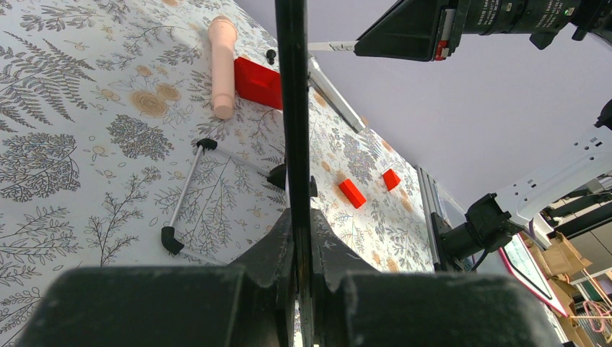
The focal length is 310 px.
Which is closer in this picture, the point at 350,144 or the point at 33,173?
the point at 33,173

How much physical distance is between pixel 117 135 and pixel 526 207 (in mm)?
620

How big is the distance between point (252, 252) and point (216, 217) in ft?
0.792

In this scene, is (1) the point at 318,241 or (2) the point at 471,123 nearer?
(1) the point at 318,241

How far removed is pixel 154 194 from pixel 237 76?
261 millimetres

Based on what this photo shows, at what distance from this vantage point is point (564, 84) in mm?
735

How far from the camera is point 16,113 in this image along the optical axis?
0.819 ft

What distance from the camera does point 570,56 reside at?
0.702 meters

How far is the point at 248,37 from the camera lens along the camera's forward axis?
66.5 centimetres

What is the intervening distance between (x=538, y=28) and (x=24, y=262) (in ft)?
1.542

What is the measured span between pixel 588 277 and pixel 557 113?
3.121 metres

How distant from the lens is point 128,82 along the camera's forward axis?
35.3cm

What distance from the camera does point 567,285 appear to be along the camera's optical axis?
2813mm

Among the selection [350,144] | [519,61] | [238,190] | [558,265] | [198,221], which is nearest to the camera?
[198,221]

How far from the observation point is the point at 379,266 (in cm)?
46.1

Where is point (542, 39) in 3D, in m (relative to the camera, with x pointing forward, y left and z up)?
(0.321, -0.246, 0.143)

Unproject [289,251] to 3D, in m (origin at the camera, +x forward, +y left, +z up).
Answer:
(0.092, 0.005, -0.022)

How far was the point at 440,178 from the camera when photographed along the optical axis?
92.9cm

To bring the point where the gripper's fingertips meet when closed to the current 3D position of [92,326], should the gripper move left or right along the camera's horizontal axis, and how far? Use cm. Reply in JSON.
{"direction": "left", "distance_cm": 1.9}

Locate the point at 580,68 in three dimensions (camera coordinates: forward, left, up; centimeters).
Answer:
(71.2, -63.3, 25.1)

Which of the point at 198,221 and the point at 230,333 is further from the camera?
the point at 198,221

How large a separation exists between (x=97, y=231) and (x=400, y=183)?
632 millimetres

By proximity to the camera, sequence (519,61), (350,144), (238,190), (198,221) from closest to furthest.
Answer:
(198,221) < (238,190) < (350,144) < (519,61)

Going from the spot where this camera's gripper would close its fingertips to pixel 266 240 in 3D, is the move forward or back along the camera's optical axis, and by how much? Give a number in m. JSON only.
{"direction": "back", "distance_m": 0.048}

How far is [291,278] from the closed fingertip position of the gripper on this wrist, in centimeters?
6.8

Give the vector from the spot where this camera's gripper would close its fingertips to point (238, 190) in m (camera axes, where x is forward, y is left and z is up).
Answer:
(0.214, 0.079, 0.003)

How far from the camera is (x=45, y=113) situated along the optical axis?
0.871ft
